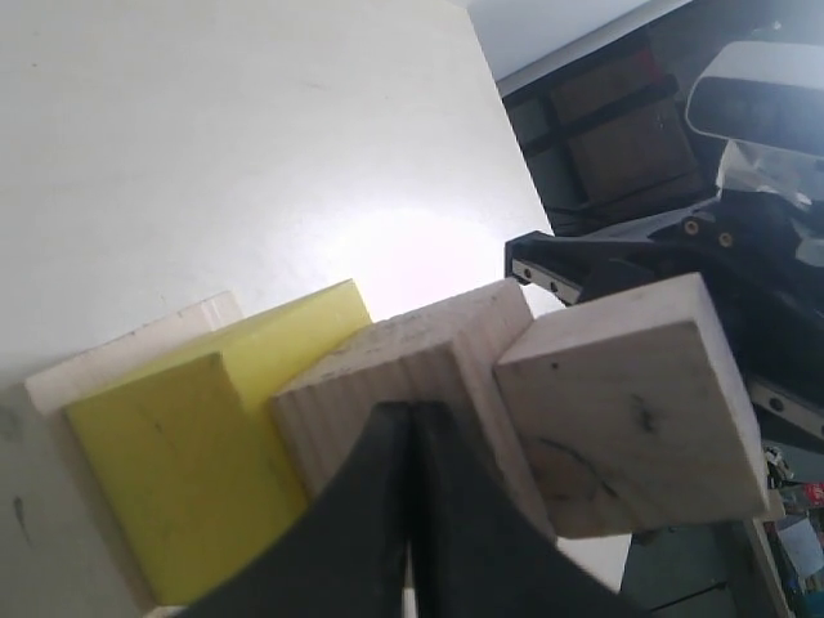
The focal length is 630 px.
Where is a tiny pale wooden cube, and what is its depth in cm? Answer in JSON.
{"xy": [622, 386], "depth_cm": 11.6}
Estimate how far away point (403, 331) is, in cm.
14.7
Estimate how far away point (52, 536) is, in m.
0.174
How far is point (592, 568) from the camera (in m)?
0.638
